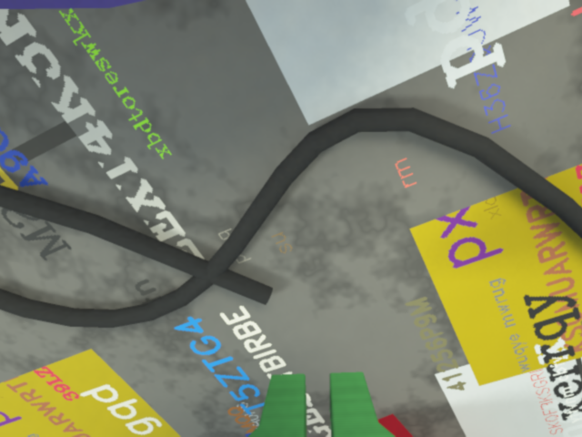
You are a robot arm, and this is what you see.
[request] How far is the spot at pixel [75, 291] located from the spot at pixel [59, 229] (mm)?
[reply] My estimate is 25 mm.
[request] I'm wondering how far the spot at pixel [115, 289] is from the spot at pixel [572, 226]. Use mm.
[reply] 146 mm or so.
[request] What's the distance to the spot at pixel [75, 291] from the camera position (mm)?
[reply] Close to 158 mm.
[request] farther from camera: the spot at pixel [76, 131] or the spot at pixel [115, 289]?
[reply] The spot at pixel [115, 289], I'd say.
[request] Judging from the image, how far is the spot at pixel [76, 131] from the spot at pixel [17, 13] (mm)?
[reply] They're about 30 mm apart.
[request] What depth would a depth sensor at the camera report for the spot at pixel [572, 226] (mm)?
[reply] Its depth is about 126 mm.
